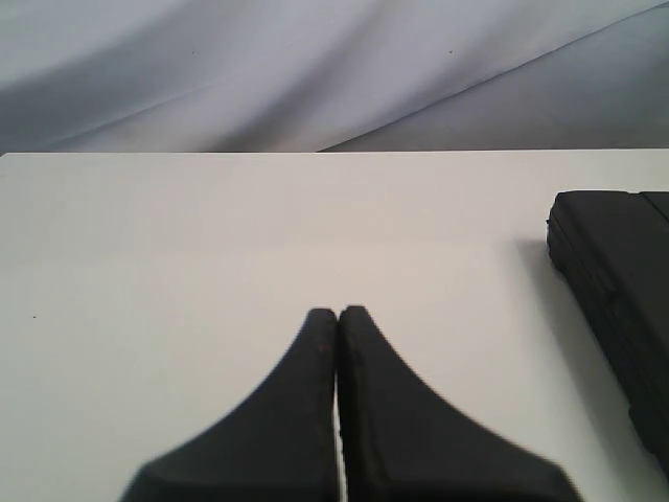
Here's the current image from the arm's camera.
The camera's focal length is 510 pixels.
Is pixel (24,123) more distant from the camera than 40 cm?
yes
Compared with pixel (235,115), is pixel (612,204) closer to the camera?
yes
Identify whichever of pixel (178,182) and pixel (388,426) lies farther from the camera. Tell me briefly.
Pixel (178,182) is further away.
